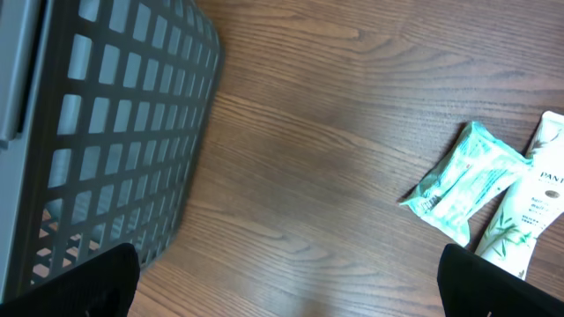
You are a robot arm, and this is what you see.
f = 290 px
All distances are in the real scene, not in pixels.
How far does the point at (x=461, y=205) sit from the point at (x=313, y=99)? 21.4 cm
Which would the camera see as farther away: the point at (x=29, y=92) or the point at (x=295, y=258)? the point at (x=295, y=258)
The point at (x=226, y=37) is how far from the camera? 39.4 cm
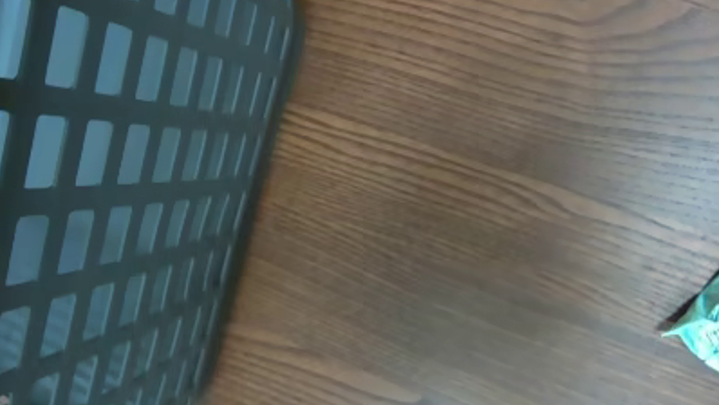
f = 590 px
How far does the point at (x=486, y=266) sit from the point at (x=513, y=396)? 8.8 cm
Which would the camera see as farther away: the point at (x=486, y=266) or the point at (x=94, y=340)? the point at (x=486, y=266)
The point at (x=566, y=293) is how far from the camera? 35.5 cm
